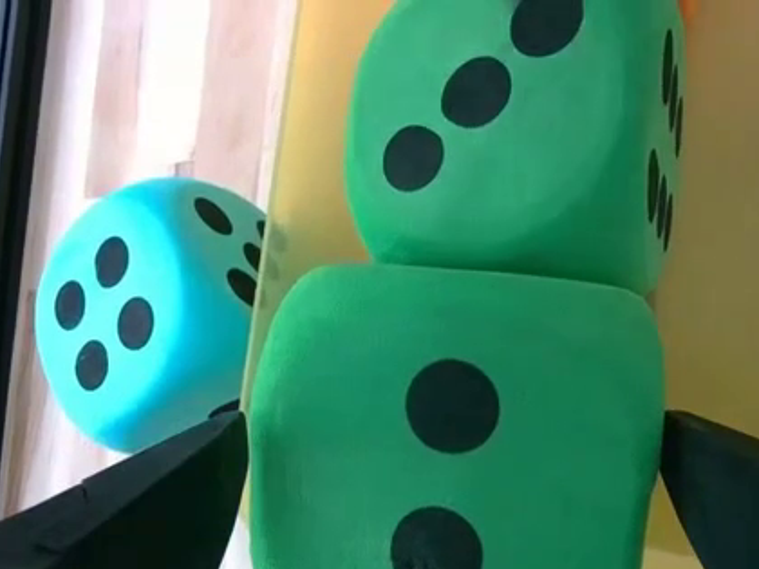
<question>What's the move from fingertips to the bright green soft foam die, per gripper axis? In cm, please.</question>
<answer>0.1cm to the left, 0.4cm down, 0.9cm back.</answer>
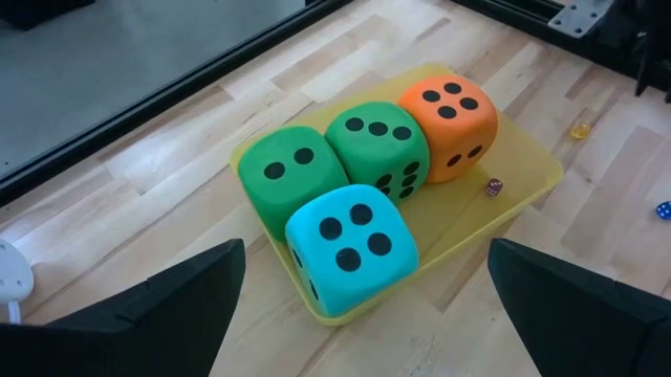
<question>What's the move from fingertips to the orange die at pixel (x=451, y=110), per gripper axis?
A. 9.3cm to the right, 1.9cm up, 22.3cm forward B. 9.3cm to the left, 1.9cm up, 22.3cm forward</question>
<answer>A.</answer>
